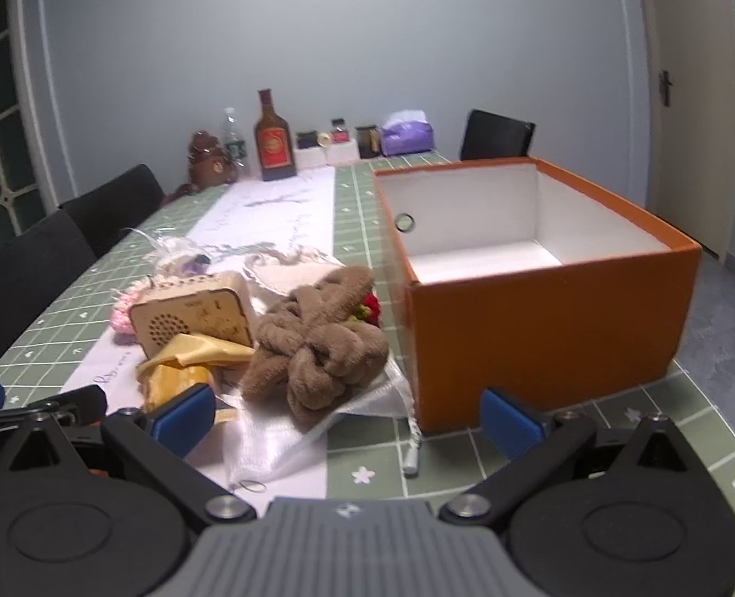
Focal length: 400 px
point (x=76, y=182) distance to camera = 116 centimeters
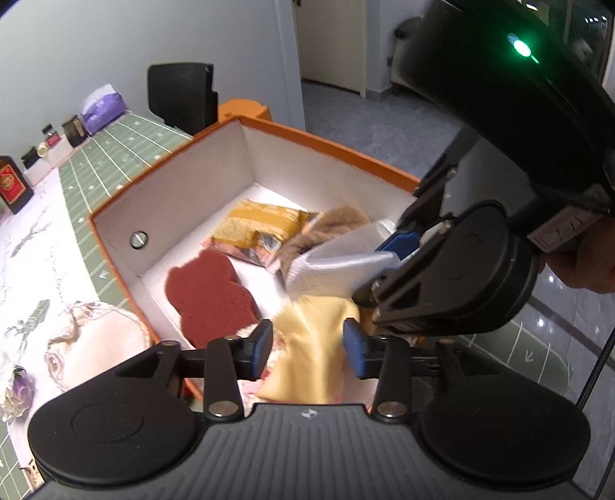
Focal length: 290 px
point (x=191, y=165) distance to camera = 30 centimeters
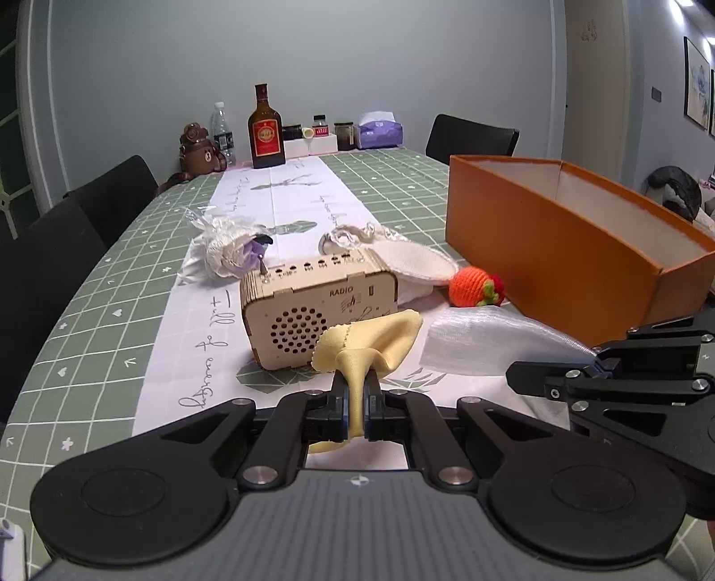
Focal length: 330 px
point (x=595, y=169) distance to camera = 194 centimeters
